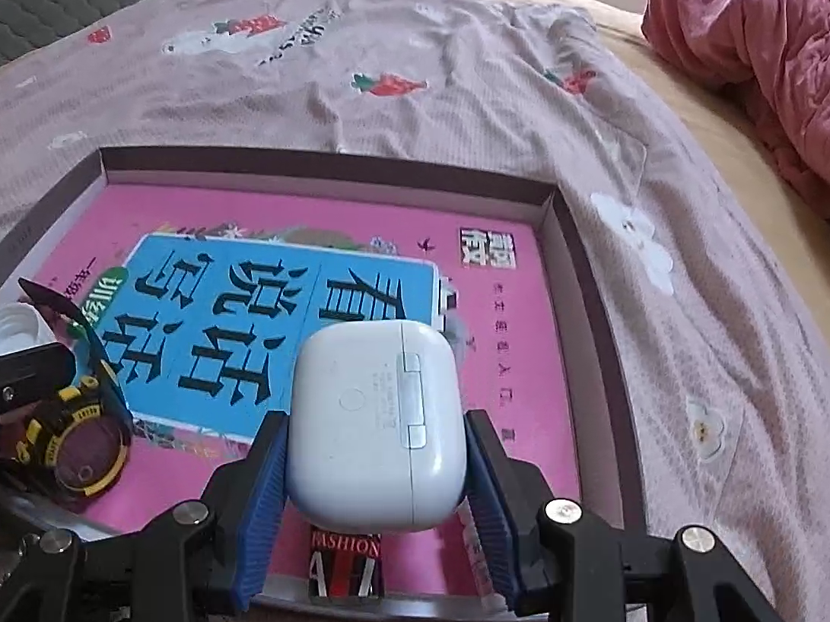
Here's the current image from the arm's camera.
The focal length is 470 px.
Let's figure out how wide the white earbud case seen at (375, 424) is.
4.1 centimeters
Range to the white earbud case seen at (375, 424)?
10.5 centimeters
